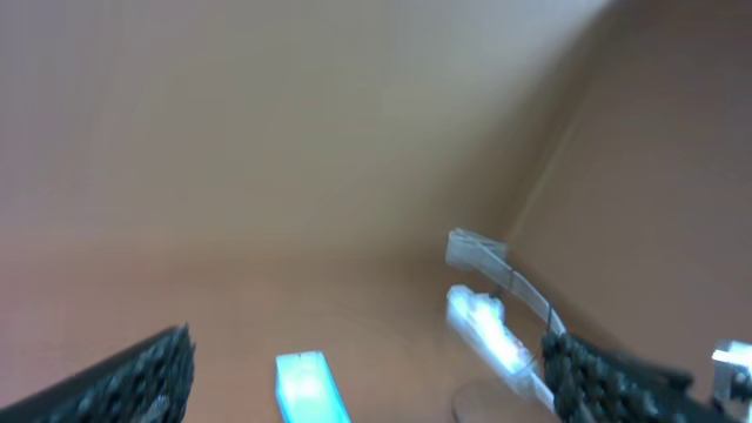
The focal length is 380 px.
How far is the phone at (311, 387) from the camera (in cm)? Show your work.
Real span ≈ 8.0 cm
Edges: (275, 387), (336, 387)
Span in the image = 336 - 275 = 61 px
Depth = focal length · real span / span in the image = 380 · 8.0 / 61 = 49.8 cm
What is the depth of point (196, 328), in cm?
53.2
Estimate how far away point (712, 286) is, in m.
0.758
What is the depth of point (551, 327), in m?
0.864
